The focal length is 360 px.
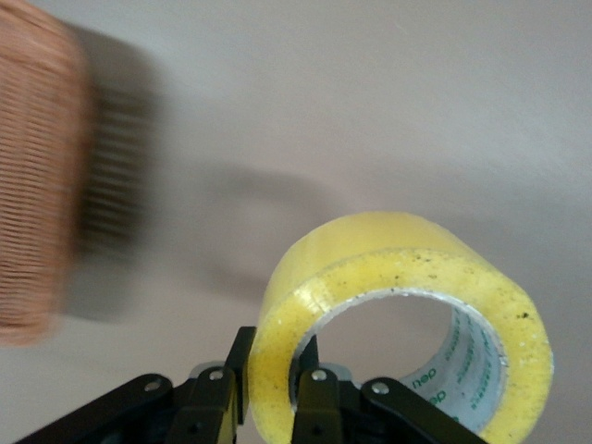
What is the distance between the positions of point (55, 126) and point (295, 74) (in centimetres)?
19.6

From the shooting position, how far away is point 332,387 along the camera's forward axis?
0.11m

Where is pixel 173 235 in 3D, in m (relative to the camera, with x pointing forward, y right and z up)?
(0.308, -0.108, -0.008)

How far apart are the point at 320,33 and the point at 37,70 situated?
0.715 ft

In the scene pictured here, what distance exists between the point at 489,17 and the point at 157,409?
30.8cm

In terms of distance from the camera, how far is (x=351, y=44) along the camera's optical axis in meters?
0.26

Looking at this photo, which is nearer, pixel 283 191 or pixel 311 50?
pixel 311 50

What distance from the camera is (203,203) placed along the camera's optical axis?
0.985ft

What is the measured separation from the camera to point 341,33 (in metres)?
0.26

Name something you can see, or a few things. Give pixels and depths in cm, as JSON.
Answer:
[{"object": "tape", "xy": [398, 267], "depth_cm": 11.6}, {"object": "blurred brown basket", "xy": [37, 186], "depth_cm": 29.8}]

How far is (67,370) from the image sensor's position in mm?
354

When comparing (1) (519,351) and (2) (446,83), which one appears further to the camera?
(2) (446,83)

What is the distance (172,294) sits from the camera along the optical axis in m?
0.32

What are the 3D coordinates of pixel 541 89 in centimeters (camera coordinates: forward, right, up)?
(26.4, 18.0, 10.2)

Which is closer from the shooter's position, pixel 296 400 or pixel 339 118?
pixel 296 400

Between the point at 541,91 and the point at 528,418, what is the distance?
0.786 ft

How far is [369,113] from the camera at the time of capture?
10.84 inches

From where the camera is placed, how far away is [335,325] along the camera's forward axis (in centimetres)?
32.6
